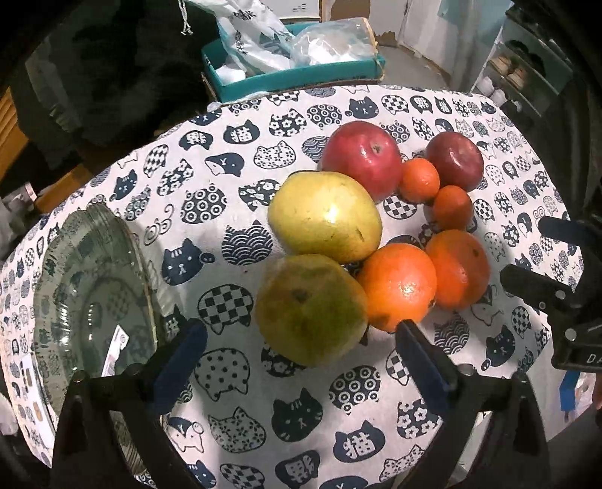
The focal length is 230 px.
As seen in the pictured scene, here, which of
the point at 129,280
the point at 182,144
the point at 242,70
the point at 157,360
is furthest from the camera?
the point at 242,70

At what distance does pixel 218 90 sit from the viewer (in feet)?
1.013

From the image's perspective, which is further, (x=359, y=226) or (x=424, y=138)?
(x=424, y=138)

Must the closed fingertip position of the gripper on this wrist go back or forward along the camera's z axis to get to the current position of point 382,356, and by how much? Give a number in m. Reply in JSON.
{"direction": "forward", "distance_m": 0.027}

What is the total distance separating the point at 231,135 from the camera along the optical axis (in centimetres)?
21.2

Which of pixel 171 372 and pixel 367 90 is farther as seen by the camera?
pixel 367 90

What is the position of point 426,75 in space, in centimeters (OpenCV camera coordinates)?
(79.8, -112.9, 95.8)

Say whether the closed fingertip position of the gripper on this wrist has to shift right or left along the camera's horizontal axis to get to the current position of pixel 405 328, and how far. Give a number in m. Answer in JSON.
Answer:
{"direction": "right", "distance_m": 0.050}

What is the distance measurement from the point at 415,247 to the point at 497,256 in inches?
5.98

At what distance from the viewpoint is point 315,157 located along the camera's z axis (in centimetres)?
21.7

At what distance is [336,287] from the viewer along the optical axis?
0.101 meters

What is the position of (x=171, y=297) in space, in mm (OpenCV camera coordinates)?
(-97, 33, 154)

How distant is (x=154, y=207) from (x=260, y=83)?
0.907 ft

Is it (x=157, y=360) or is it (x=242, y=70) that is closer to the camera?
(x=157, y=360)

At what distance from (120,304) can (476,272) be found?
303 mm

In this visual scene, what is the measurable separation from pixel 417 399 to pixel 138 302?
243 millimetres

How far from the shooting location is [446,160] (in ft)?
0.579

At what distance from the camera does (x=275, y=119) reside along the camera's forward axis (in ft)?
0.733

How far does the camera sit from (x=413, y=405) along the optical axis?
0.133 m

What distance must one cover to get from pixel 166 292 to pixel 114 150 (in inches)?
24.08

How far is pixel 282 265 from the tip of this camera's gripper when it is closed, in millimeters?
37

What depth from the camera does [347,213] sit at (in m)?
0.132

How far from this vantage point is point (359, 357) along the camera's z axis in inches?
6.18

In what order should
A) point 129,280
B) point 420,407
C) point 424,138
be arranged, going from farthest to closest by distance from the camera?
point 424,138 → point 129,280 → point 420,407

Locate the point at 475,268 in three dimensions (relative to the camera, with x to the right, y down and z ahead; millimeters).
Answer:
(129, 11, 134)

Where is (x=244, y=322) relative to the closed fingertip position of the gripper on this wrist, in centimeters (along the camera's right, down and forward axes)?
(-3.8, 1.2, 2.1)

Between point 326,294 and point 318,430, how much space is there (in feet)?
0.374
